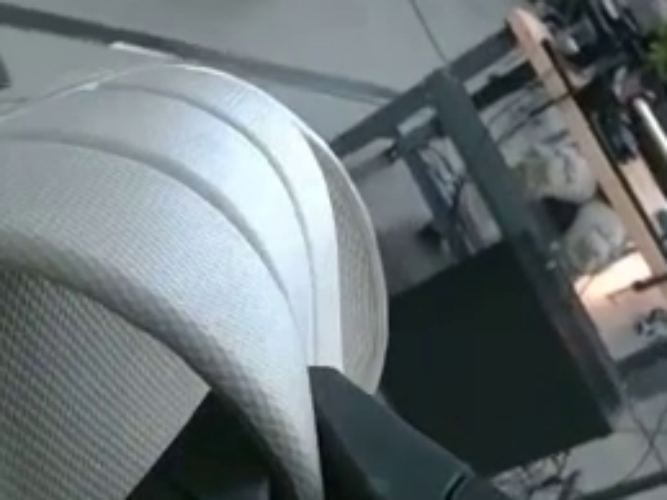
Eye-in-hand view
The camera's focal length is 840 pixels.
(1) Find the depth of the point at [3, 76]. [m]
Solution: 1.943
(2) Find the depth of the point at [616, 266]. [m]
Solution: 2.825
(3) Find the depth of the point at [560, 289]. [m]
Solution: 2.511
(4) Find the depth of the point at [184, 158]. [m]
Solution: 0.115
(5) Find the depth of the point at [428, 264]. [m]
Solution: 3.095
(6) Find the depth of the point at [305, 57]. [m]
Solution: 3.450
